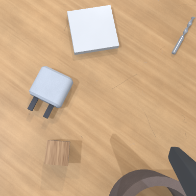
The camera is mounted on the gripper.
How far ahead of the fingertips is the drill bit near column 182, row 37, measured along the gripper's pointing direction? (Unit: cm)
21.4 cm
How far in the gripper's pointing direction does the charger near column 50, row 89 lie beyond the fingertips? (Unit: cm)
15.6 cm
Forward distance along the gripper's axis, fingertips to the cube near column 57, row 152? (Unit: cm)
10.5 cm
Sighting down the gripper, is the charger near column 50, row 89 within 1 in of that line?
no
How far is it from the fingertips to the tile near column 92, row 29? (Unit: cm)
22.1 cm
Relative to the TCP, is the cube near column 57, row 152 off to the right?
no
